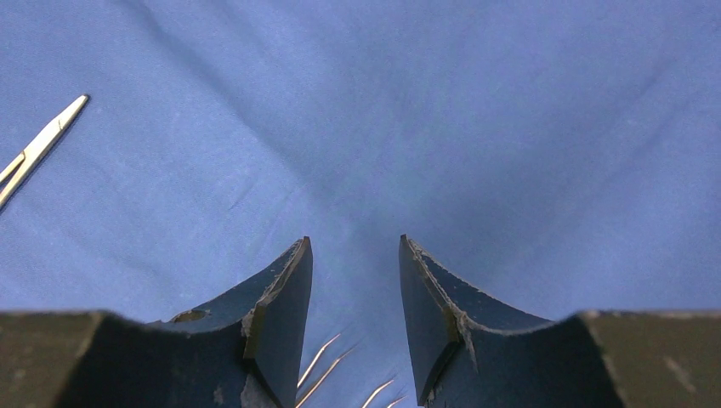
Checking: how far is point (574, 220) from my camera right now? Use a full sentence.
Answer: Point (574, 220) appears at a camera distance of 20.9 cm.
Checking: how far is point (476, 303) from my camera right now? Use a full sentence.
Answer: Point (476, 303) appears at a camera distance of 8.2 cm.
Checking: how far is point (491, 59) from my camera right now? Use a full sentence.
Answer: Point (491, 59) appears at a camera distance of 19.8 cm.
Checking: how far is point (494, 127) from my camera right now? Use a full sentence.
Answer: Point (494, 127) appears at a camera distance of 20.2 cm.
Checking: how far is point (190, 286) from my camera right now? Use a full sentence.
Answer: Point (190, 286) appears at a camera distance of 20.1 cm.
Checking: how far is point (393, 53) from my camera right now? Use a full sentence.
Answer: Point (393, 53) appears at a camera distance of 19.5 cm.
